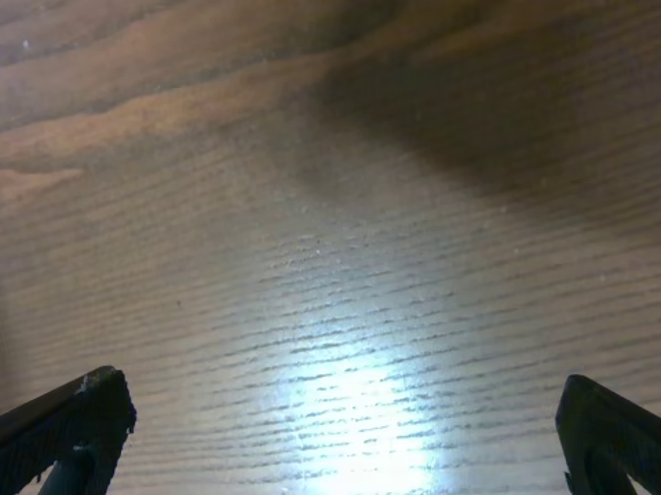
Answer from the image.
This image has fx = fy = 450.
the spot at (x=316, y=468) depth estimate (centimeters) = 18.5
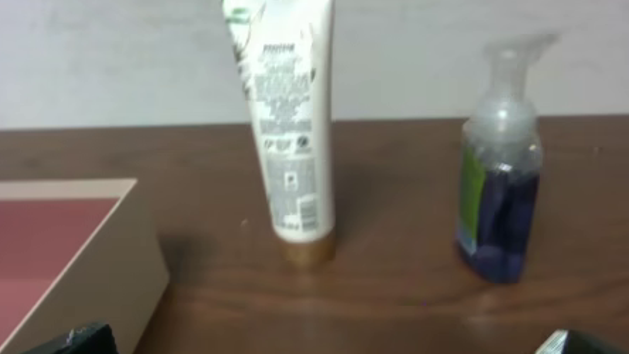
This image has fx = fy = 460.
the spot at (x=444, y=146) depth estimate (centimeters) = 53.0
